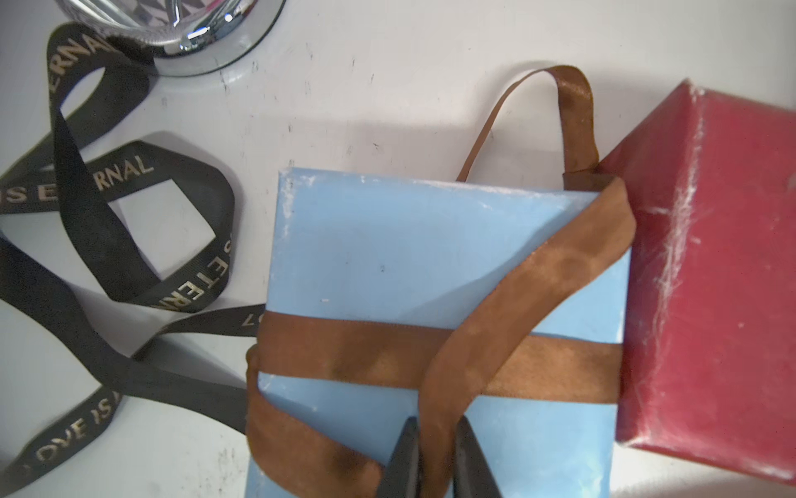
- Break down the path from the hand to the brown ribbon seen at (504, 362) into its three gripper-frame parts. (in centimetres) Round it. Reply in plain English.
- About 3 centimetres to the right, 2 centimetres up and 1 centimetre forward.
- Fingertips to the black lettered ribbon seen at (142, 159), what's the distance (centimetres)? Round it. Reply in plain English.
- About 22 centimetres.
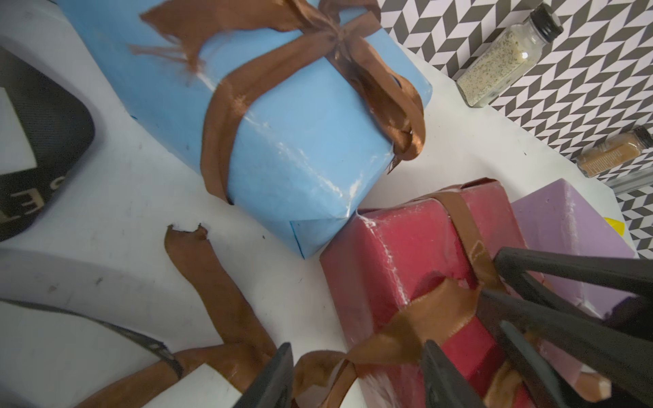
- Break down the path from the hand to the light blue box seen at (311, 155) into its three gripper-frame parts. (in centimetres) Round it. Reply in plain English.
- About 1 centimetre to the left, 6 centimetres up and 4 centimetres forward.
- Fingertips to the dark red paper-wrapped gift box seen at (395, 251), what's the distance (centimetres)? Round it. Reply in plain English.
- About 5 centimetres.
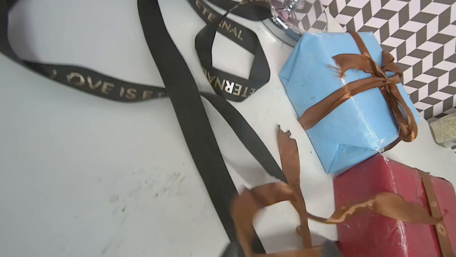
- Break down the path from the hand to the brown ribbon seen at (348, 61) into its three gripper-frame parts. (in centimetres) Round it. Reply in plain English.
- About 11 centimetres to the right, 2 centimetres up and 21 centimetres forward.
- Fingertips to the light blue box seen at (357, 128), what's the distance (centimetres)? Round it. Reply in plain English.
- About 19 centimetres.
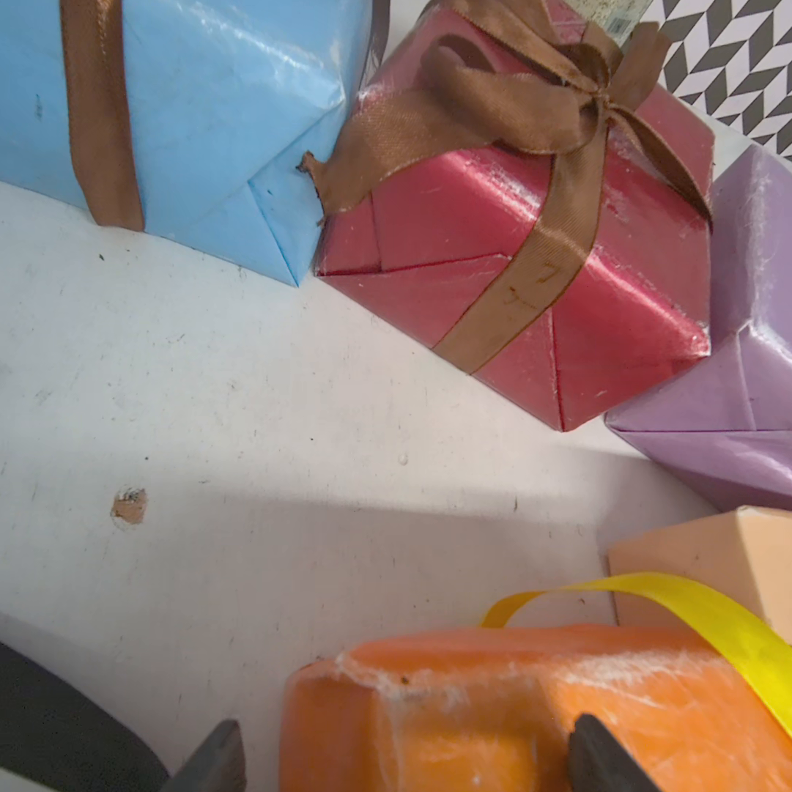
- Break down the path from the hand to the brown ribbon seen at (86, 35) into its three gripper-frame parts. (in centimetres) Round it. Reply in plain English.
- About 7 centimetres to the left, 12 centimetres up and 9 centimetres forward.
- Fingertips to the dark red box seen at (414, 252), what's the distance (centimetres)? Round it. Reply in plain English.
- About 14 centimetres.
